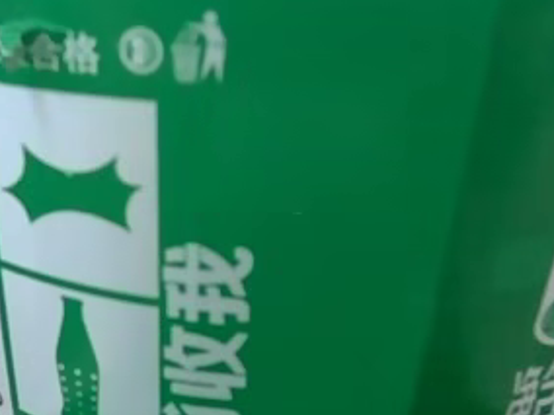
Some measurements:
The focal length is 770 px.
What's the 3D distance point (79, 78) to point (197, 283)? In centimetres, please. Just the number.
1.7

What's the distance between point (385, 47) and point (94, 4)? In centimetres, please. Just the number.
1.8

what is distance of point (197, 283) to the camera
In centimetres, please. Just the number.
5.6

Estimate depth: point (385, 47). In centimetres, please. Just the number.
5.0

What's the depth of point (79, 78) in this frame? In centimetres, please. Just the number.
5.1

